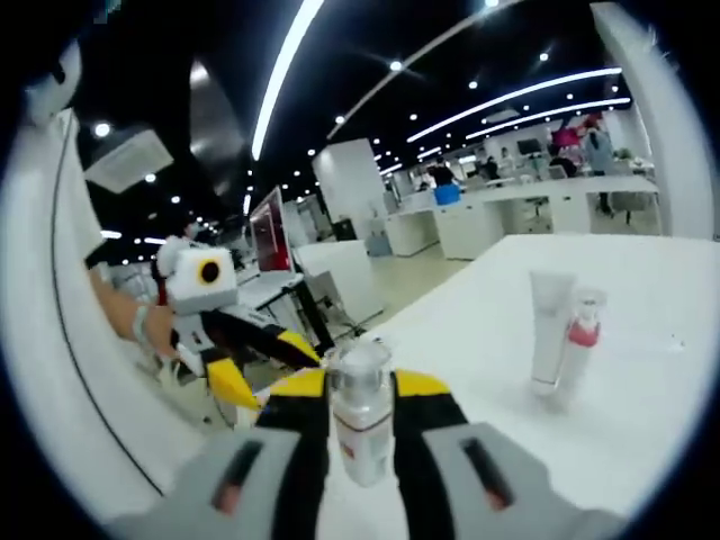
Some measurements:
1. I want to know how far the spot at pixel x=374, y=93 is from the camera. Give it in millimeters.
2825
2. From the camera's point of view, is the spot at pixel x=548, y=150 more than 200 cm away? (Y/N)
Y
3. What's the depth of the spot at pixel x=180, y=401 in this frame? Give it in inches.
61.0
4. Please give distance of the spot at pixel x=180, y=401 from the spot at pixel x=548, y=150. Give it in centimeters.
722.1
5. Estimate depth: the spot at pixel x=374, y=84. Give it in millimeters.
2687
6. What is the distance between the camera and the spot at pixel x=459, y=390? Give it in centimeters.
30.7
